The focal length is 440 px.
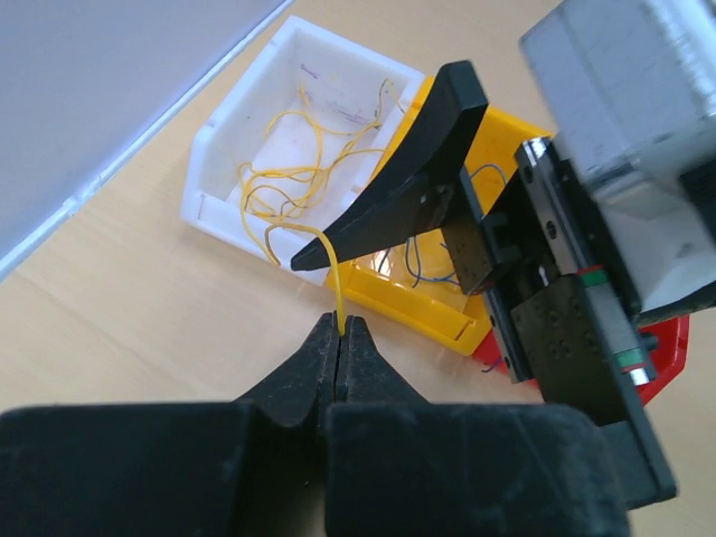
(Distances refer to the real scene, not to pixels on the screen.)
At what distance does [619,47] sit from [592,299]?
65 millimetres

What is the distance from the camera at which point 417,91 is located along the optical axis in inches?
13.17

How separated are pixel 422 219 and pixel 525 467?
178 mm

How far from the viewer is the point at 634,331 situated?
11.6 centimetres

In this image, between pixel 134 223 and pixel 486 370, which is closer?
pixel 486 370

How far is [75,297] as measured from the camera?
325 millimetres

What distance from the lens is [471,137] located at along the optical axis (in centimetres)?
15.1

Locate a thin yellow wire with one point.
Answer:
(338,285)

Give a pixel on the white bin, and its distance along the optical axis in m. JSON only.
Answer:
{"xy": [213, 190], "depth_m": 0.336}

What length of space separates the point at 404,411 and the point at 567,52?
85mm

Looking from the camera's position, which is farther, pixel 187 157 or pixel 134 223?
pixel 187 157

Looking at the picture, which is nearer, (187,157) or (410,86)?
(410,86)

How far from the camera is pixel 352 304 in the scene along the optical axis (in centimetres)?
35.1

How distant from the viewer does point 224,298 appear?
0.340 m

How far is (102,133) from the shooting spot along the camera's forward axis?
349 millimetres

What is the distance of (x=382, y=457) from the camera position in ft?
0.103

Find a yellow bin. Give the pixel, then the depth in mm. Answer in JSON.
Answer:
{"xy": [414, 308], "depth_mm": 313}

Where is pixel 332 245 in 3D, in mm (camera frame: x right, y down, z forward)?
(-13, -13, 200)

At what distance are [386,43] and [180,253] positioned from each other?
0.304 m

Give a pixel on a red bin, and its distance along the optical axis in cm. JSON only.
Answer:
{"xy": [671, 358], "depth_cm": 29.0}

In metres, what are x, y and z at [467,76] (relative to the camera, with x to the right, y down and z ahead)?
(0.034, -0.064, 0.140)
